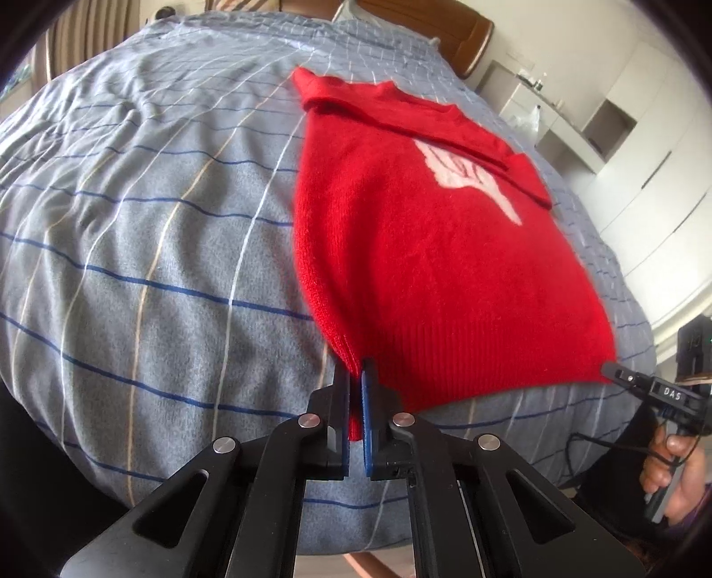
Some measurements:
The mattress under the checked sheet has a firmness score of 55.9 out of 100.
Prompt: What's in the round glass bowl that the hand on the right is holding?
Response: The hand holds a gripper device, not a bowl.

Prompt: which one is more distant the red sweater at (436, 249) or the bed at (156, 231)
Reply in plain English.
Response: The red sweater sits farther back.

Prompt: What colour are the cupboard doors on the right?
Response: White

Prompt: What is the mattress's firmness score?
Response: 55.9 out of 100

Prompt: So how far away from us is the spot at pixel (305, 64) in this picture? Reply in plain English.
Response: Depth: 37.4cm.

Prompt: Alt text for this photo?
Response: Grippers folding a garment on a bed

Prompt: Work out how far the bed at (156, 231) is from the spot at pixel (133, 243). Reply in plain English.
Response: Just about 1.6cm.

